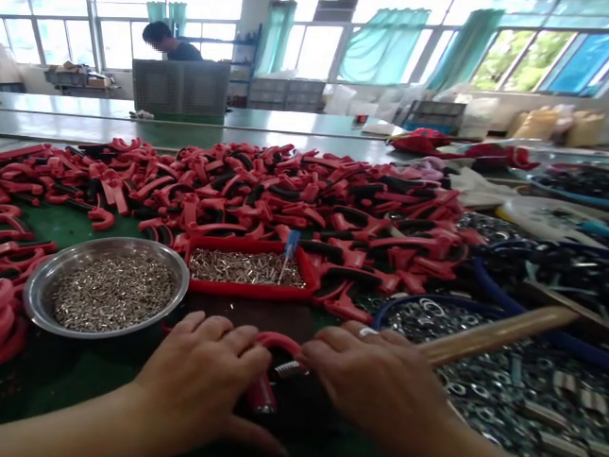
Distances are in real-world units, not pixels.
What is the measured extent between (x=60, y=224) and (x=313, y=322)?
464mm

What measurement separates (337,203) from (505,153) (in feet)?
2.878

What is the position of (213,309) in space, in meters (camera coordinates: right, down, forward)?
(-0.110, 0.132, 0.364)

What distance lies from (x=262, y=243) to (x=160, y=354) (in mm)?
282

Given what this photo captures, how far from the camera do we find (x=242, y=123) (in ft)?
17.225

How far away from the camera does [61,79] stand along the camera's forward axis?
4.308 m

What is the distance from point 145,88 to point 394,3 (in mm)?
5093

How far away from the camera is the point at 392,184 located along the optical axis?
72.8 centimetres

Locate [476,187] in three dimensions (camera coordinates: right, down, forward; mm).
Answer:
(412, -148, 934)

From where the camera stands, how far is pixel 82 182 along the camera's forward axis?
0.543 meters

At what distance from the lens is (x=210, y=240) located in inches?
17.93

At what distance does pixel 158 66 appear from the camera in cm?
144.2

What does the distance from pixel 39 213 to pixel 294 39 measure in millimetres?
6224

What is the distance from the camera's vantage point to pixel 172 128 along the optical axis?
131.8cm

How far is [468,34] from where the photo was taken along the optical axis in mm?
4901

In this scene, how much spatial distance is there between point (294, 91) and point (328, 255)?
518.0 centimetres

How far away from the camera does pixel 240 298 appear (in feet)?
1.254

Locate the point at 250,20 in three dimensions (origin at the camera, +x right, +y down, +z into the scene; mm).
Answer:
(-726, -4307, 4098)
